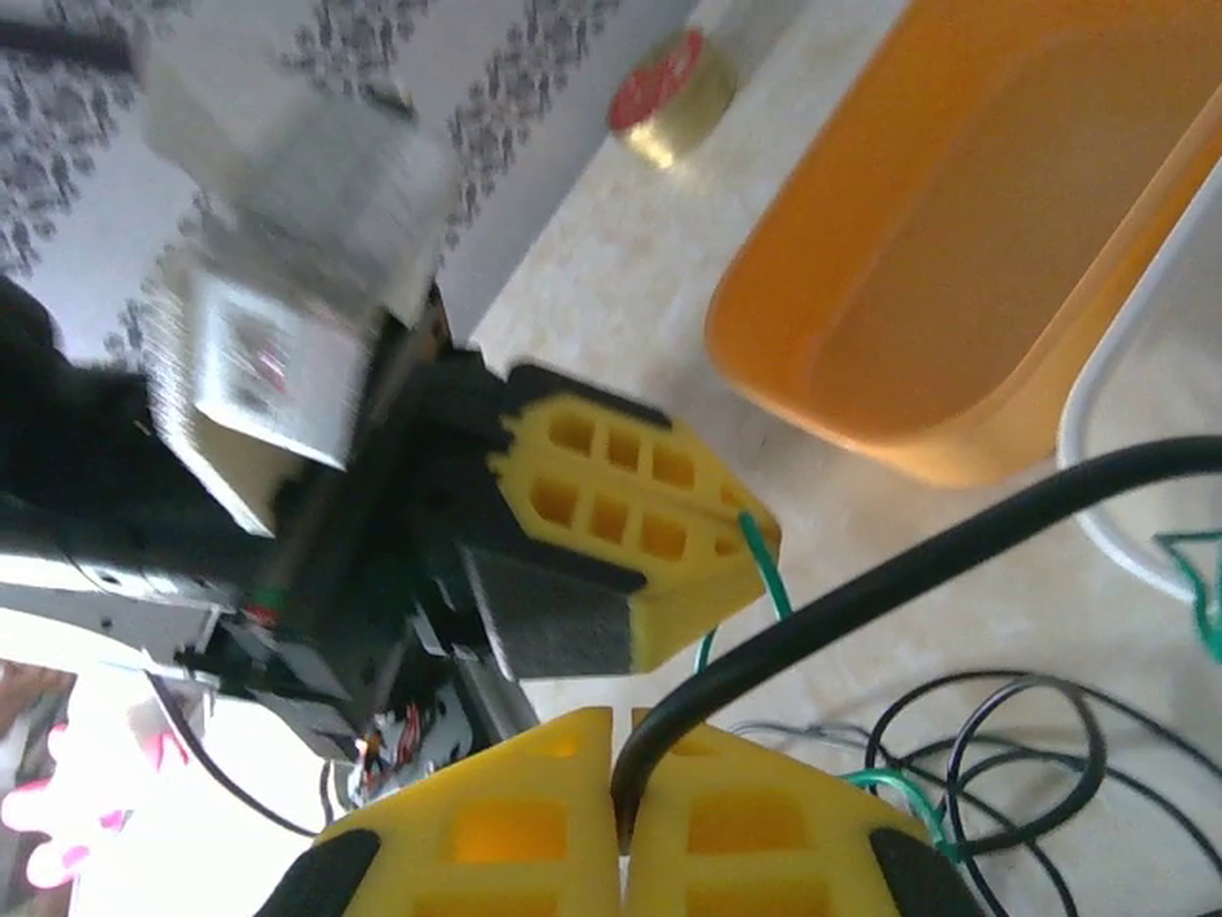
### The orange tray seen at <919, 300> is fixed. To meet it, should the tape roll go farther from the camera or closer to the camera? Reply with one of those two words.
closer

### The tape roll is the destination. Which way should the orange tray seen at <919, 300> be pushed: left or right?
left

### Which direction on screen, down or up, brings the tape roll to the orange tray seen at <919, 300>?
down

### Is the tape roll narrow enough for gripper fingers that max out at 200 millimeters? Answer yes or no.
yes

